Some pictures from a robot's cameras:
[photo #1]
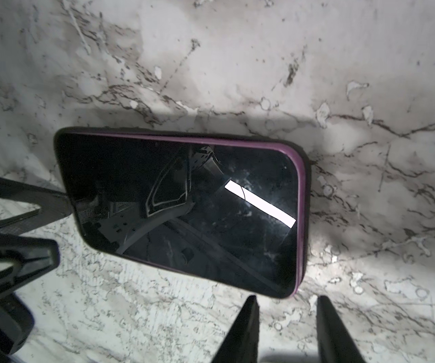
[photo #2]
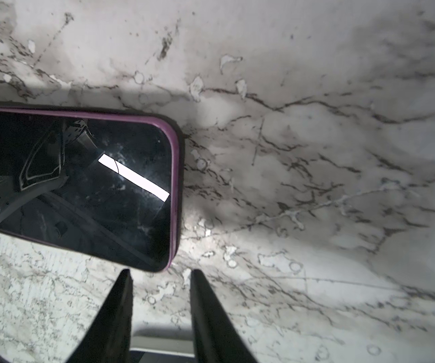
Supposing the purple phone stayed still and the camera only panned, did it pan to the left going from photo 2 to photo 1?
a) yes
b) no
a
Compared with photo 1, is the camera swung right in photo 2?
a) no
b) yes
b
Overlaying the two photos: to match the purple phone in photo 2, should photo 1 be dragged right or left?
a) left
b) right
a
